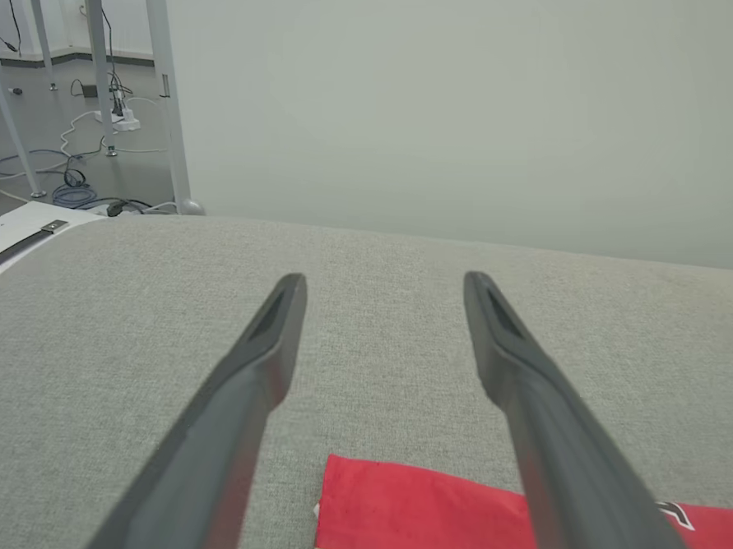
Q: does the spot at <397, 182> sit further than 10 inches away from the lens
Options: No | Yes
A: Yes
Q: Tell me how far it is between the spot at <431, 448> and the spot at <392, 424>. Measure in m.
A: 0.028 meters
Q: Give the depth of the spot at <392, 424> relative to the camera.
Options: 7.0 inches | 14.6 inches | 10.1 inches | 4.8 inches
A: 10.1 inches
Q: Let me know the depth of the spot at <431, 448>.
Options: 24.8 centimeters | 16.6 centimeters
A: 24.8 centimeters
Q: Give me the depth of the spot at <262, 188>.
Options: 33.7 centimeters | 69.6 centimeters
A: 69.6 centimeters
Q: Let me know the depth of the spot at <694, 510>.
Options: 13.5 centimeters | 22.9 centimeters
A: 22.9 centimeters
